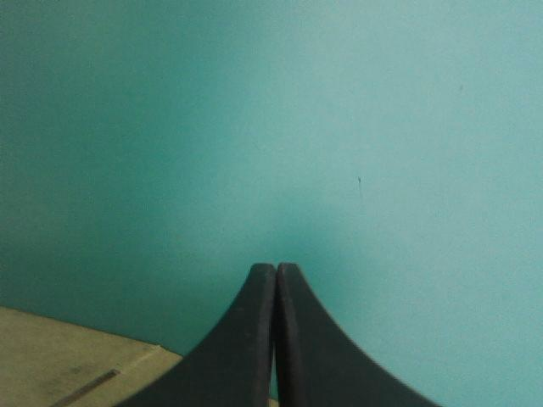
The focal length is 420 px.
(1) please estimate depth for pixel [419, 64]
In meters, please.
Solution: 0.275 meters
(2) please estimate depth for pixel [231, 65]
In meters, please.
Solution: 0.284 meters
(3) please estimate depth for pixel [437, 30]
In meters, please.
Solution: 0.277 meters
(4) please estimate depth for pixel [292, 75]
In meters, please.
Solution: 0.280 meters
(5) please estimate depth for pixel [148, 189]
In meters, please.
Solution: 0.278 meters
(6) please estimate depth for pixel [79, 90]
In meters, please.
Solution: 0.291 meters
